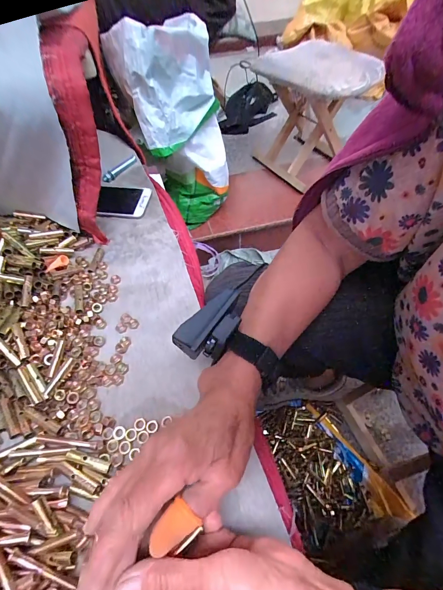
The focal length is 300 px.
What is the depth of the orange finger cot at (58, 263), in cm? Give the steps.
Edges: (46, 266), (69, 260)
Real size ≈ 3.3 cm
Size in the image = √((69 − 46)² + (266 − 260)²) = 24 px
Depth = focal length × real size / size in the image = 300 × 3.3 / 24 = 41.2 cm
